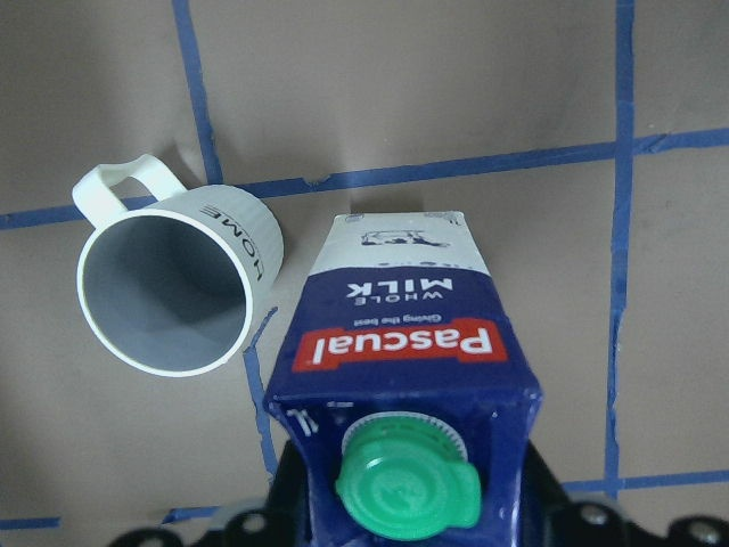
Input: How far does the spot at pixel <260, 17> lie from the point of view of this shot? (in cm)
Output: I'd say 29.5 cm.
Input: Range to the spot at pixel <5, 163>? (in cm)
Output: It's roughly 32.7 cm from the lens.
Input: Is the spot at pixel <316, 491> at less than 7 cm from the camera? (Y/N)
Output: N
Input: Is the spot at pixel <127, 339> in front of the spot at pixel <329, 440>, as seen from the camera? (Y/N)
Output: N
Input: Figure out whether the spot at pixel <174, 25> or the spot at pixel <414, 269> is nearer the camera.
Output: The spot at pixel <414, 269>, I think.
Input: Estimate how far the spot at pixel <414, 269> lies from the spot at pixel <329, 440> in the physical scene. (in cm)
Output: Roughly 8.1 cm in a straight line.
